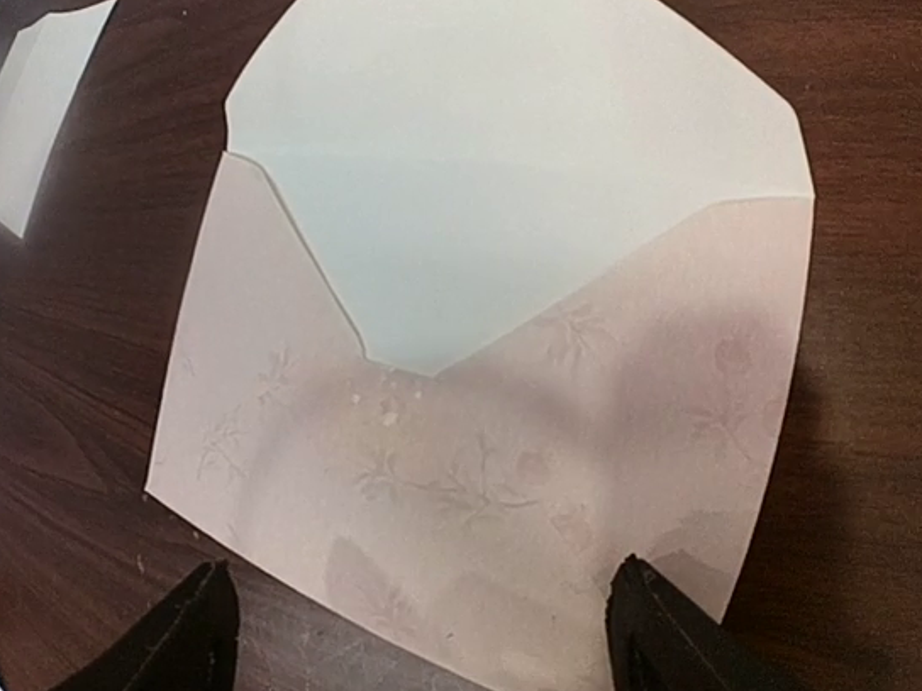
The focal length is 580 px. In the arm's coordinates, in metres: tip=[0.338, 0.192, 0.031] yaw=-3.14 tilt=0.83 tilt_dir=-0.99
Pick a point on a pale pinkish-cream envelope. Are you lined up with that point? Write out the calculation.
Pale pinkish-cream envelope: pixel (488, 449)
Spot straight below the gripper: (473, 576)
Gap right in the picture: about 0.004 m
Gap up in the picture: about 0.027 m
Picture right, in the arm's axes = (cos(yaw), sin(yaw)) = (cos(-3.14), sin(-3.14)) = (-1.000, -0.002)
Picture up, in the arm's axes = (-sin(yaw), cos(yaw)) = (0.002, -1.000)
Move = gap right * picture right + gap up * picture up = 0.004 * (-1.000, -0.002) + 0.027 * (0.002, -1.000) = (-0.004, -0.027) m
Target = tip + move = (0.338, 0.192) + (-0.004, -0.027) = (0.334, 0.165) m
Distance to move = sqrt((-0.004)^2 + (-0.027)^2) = 0.027 m
Lined up (within 0.02 m)? 0.027 >= 0.02, so no
